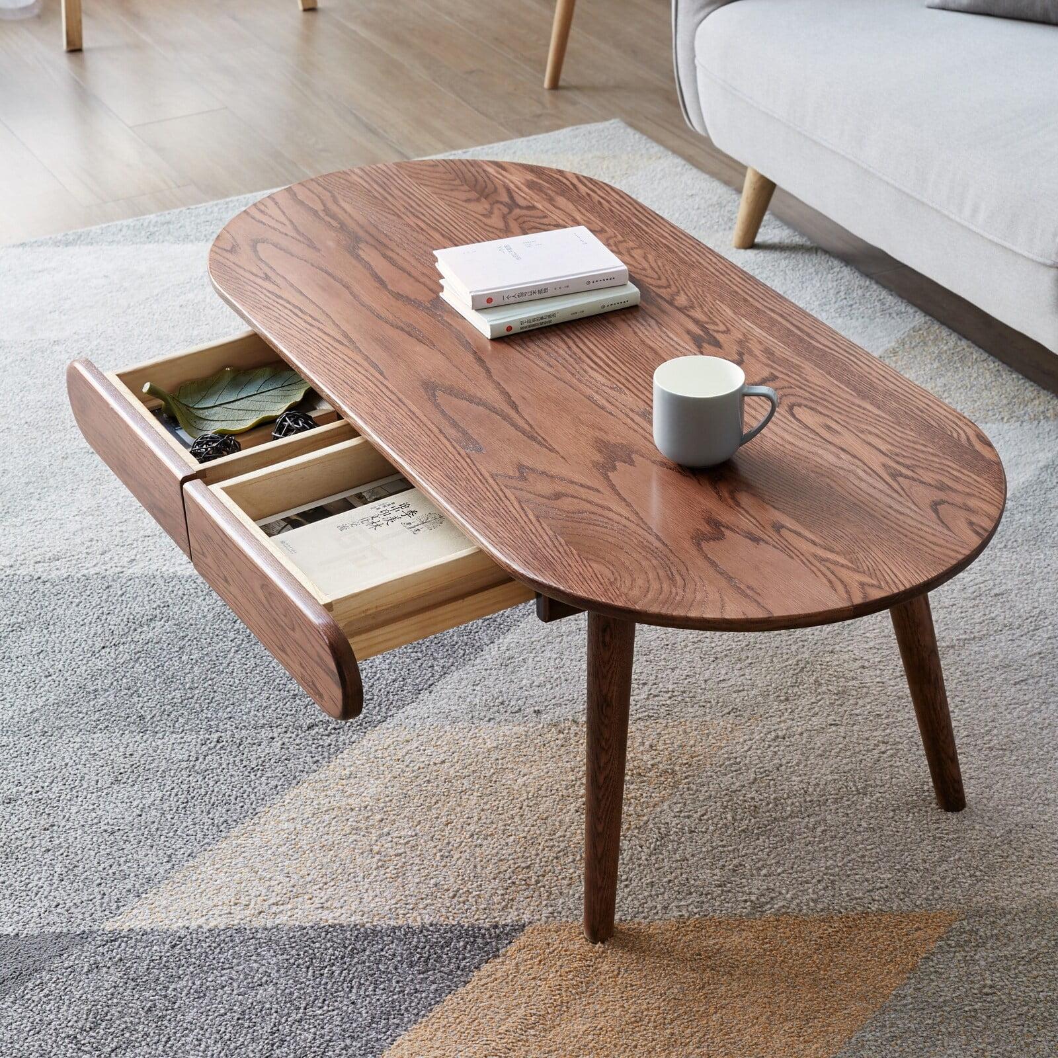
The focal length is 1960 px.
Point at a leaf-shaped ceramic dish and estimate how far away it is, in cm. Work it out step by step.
Position in the image: (232, 398)
Opposite edges: (166, 408), (308, 387)
Apparent size = √((308 − 166)² + (408 − 387)²) = 144 px
Actual size ≈ 16.5 cm
Distance from the camera = focal length × actual size ÷ apparent size = 1960 × 16.5 ÷ 144 = 224.6 cm
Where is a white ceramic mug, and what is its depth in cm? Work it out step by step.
Position in the image: (703, 410)
Opposite edges: (654, 442), (745, 381)
Apparent size = √((745 − 654)² + (442 − 381)²) = 110 px
Actual size ≈ 10.5 cm
Distance from the camera = focal length × actual size ÷ apparent size = 1960 × 10.5 ÷ 110 = 187.1 cm
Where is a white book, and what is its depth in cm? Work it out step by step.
Position in the image: (370, 541)
Opposite edges: (284, 553), (457, 530)
Apparent size = √((457 − 284)² + (553 − 530)²) = 175 px
Actual size ≈ 18.1 cm
Distance from the camera = focal length × actual size ÷ apparent size = 1960 × 18.1 ÷ 175 = 202.7 cm
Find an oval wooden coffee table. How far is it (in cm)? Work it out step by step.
Position in the image: (597, 453)
Opposite edges: (248, 211), (934, 637)
Apparent size = √((934 − 248)² + (637 − 211)²) = 808 px
Actual size ≈ 81.4 cm
Distance from the camera = focal length × actual size ÷ apparent size = 1960 × 81.4 ÷ 808 = 197.5 cm
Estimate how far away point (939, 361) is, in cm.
288.6
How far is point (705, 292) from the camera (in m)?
2.211
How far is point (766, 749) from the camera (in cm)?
218.3
